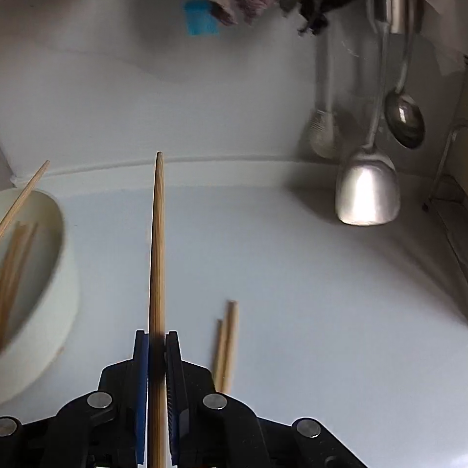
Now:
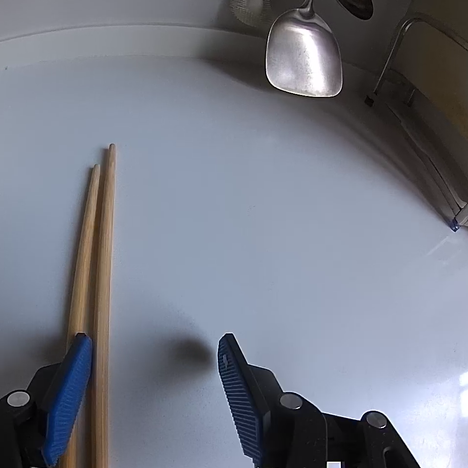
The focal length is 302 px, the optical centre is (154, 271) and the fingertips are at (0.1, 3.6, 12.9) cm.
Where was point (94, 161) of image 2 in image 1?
[221, 315]
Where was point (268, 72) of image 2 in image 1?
[337, 209]
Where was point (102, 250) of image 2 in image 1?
[225, 381]
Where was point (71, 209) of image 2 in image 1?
[206, 354]
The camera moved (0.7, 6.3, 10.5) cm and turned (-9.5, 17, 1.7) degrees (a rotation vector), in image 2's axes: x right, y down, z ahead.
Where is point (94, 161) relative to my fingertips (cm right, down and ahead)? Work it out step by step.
Same point in image 1: (221, 315)
Lens distortion: too large to triangulate
Depth by eye ≈ 18.3 cm
Right of the camera ≈ -3.9 cm
Down from the camera ≈ -7.1 cm
From the fingertips = (right, down, depth) − fingertips = (-3.9, -7.1, 18.3) − (0.1, 3.6, 12.9) = (-4.0, -10.7, 5.4) cm
Would closing now pinch that exact spot? no
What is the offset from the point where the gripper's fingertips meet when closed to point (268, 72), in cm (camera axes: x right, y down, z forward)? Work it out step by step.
Same point in image 1: (337, 209)
Lens distortion: too large to triangulate
Depth by eye ≈ 22.7 cm
Right of the camera ≈ 10.9 cm
Down from the camera ≈ -19.1 cm
From the fingertips = (right, down, depth) − fingertips = (10.9, -19.1, 22.7) − (0.1, 3.6, 12.9) = (10.8, -22.7, 9.8) cm
Would closing now pinch that exact spot? no
